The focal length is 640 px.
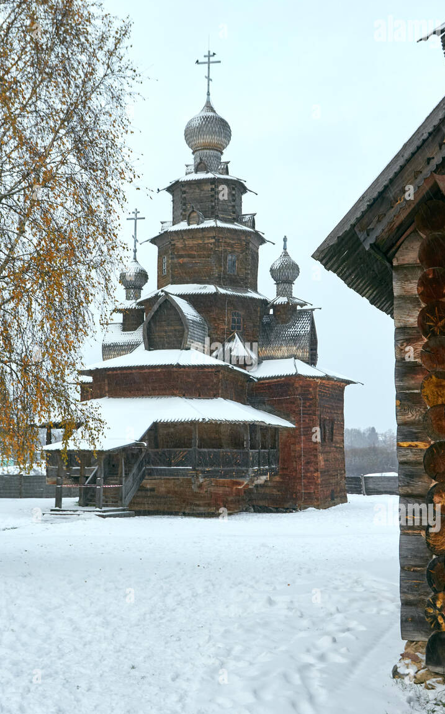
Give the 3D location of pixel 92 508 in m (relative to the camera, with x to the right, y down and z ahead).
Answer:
(-4.37, 5.10, 21.38)

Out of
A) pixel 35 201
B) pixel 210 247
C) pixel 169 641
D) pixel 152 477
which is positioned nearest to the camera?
pixel 169 641

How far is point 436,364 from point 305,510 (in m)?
21.7

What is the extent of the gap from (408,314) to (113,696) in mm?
4210

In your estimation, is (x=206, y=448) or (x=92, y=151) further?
(x=206, y=448)

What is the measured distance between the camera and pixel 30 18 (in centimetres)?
1103

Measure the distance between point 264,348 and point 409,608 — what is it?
24646mm

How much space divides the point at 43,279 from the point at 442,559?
7254mm

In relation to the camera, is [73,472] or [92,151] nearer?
[92,151]

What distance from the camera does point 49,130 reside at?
11.2 metres

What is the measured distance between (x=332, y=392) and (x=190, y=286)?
322 inches

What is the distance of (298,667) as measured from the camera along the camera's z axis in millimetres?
5911

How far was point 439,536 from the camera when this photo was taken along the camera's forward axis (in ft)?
17.4

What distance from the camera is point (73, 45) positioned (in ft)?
37.7

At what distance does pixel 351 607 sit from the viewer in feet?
26.6

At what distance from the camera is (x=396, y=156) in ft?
18.8

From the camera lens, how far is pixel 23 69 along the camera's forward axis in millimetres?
10909

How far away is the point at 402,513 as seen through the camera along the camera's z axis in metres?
5.71

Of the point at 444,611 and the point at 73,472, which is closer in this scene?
the point at 444,611

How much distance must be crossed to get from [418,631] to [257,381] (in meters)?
22.8

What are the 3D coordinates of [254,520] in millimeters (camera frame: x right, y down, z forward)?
(1095, 5672, 22048)

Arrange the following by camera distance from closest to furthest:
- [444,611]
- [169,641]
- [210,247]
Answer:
1. [444,611]
2. [169,641]
3. [210,247]

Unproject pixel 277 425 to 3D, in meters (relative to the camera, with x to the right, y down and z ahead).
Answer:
(2.11, 2.66, 24.72)
